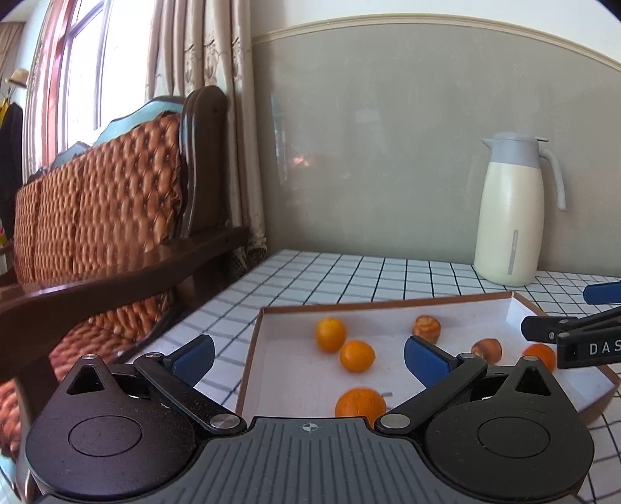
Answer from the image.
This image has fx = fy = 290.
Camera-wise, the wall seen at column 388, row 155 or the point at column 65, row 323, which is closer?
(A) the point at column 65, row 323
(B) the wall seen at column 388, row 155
(A)
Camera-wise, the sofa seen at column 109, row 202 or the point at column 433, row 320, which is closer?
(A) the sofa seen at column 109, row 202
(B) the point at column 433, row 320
(B)
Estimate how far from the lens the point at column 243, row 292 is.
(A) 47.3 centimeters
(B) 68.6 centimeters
(A)
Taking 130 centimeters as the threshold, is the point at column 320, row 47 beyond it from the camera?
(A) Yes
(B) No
(B)
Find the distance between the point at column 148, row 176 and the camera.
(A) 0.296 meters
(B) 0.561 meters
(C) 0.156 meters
(B)
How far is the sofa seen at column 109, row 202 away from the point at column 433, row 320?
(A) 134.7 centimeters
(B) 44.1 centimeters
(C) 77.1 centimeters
(C)
